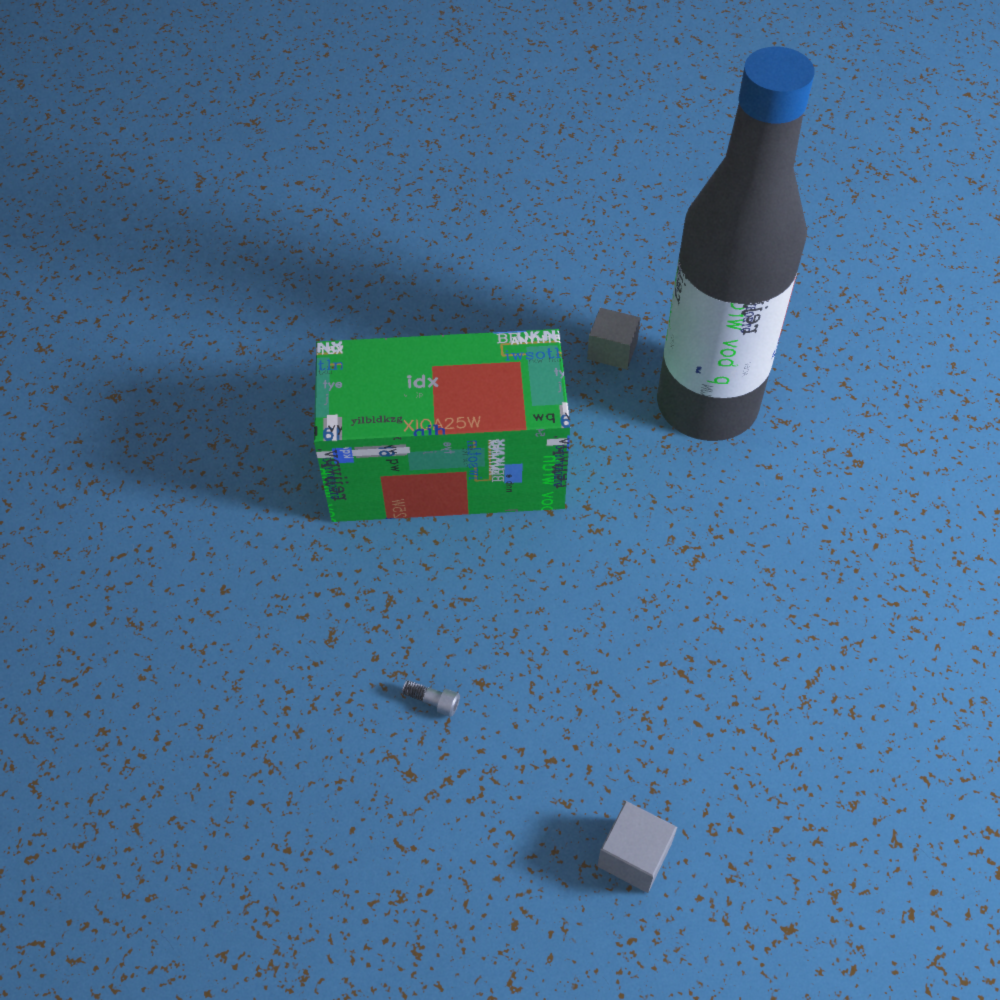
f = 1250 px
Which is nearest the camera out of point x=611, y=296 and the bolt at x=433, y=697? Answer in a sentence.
Comparing how far point x=611, y=296 and the bolt at x=433, y=697 are from the camera, the nearer is the bolt at x=433, y=697.
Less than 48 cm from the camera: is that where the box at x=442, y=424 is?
no
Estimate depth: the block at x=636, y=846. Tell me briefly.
The block at x=636, y=846 sits 56.0 cm from the camera.
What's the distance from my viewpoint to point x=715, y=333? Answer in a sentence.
The estimated depth of point x=715, y=333 from the camera is 64.1 cm.
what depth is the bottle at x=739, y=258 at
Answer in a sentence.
Seen from the camera, the bottle at x=739, y=258 lies at a depth of 59.7 cm.
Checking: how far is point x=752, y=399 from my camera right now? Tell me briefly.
The picture puts point x=752, y=399 at a depth of 69.4 cm.
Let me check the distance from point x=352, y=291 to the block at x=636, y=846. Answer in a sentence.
The block at x=636, y=846 lies at a distance from point x=352, y=291 of about 39.2 cm.
